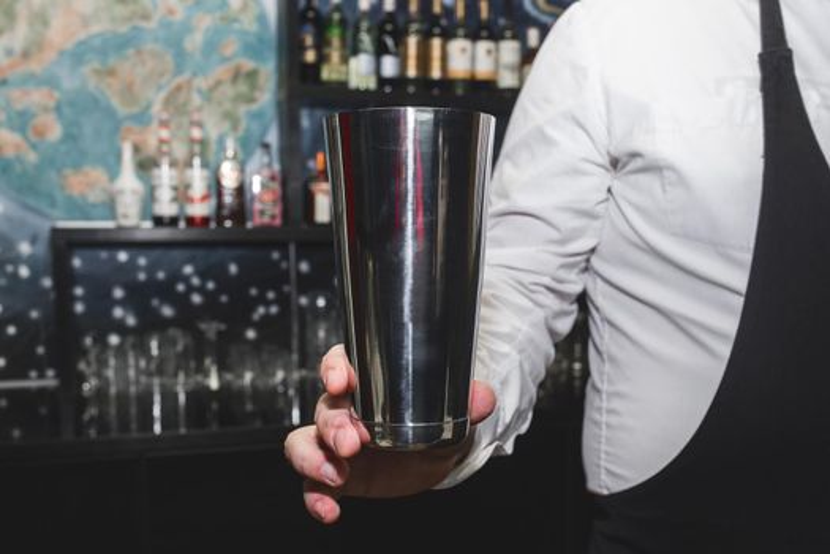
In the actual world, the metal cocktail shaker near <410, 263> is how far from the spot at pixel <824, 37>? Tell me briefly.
~41.4 cm

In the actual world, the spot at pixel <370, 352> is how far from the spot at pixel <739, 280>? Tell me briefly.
~32.7 cm

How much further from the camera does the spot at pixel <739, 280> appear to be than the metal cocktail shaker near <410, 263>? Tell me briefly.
23.2 cm farther.

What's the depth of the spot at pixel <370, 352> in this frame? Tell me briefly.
Somewhere near 72.5 cm.

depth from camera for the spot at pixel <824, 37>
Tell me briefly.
Estimated at 96.7 cm.

